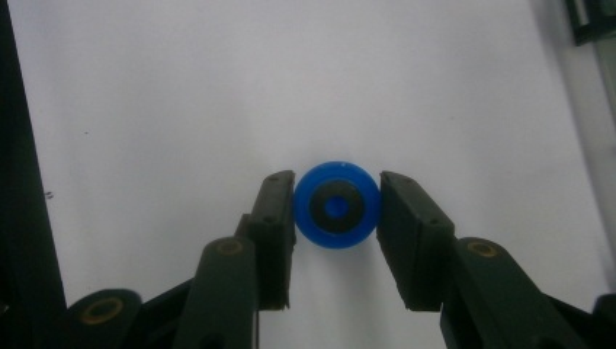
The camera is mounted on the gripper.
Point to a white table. (182, 95)
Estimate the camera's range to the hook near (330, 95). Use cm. The camera can't see the hook from here.
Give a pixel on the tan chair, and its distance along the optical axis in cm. The camera can't see the tan chair from here.
